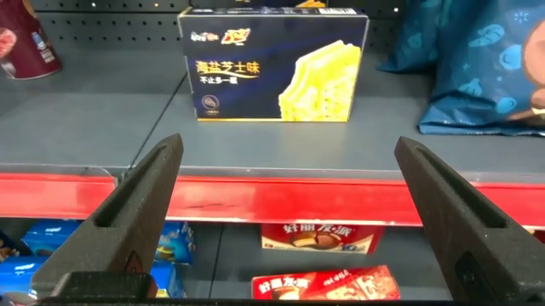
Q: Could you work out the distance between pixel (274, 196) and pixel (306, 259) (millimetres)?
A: 426 millimetres
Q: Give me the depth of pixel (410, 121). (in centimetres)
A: 30.4 centimetres
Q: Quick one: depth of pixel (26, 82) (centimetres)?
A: 37.6 centimetres
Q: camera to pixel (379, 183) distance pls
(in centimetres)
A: 24.0 centimetres
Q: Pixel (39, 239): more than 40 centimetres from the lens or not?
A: Yes
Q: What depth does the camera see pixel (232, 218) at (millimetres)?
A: 258 millimetres
